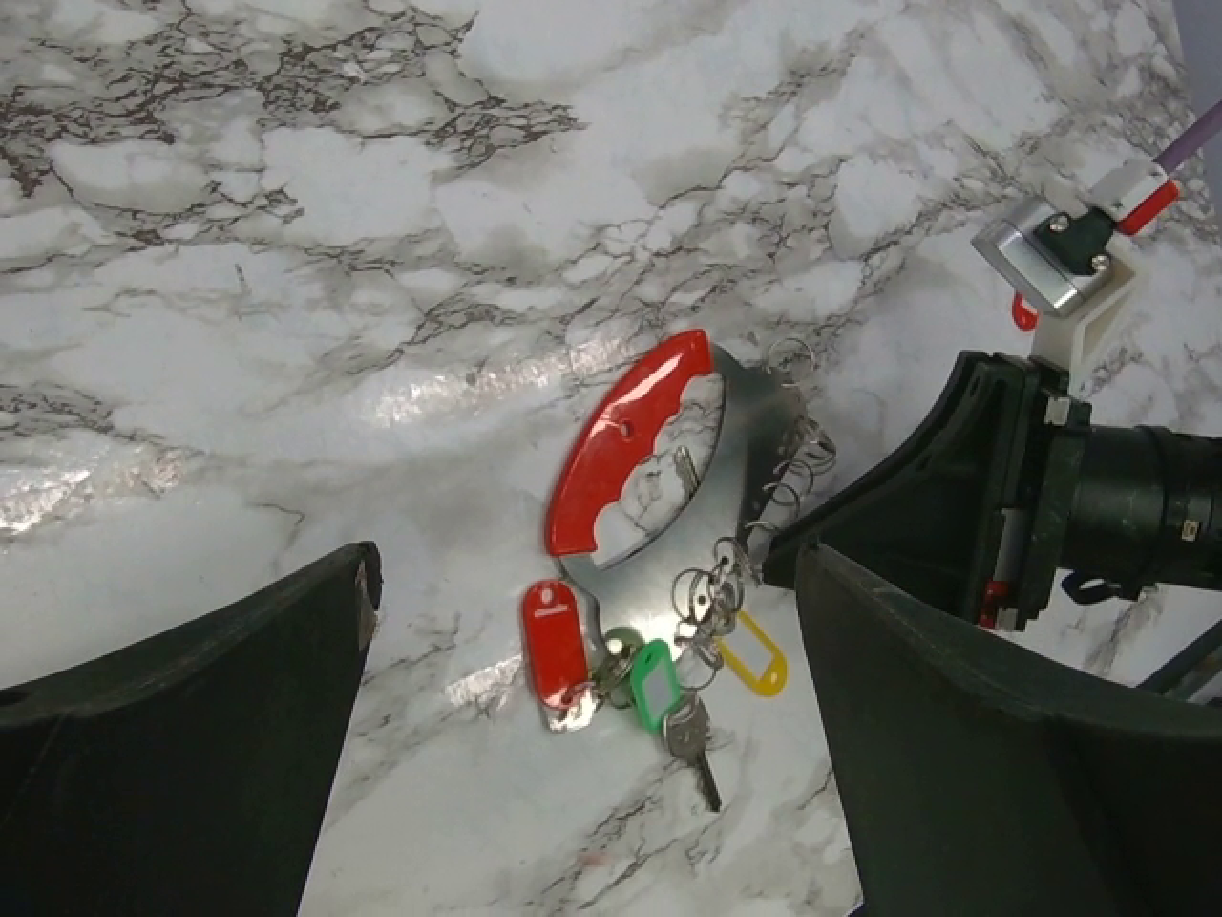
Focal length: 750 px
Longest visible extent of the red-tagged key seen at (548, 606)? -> 4.9cm
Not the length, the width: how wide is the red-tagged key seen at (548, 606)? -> 2.2cm
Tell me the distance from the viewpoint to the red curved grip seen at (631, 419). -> 30.8cm
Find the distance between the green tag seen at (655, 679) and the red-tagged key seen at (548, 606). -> 5.5cm
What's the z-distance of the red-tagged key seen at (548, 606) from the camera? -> 28.5cm
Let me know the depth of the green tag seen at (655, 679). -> 30.1cm
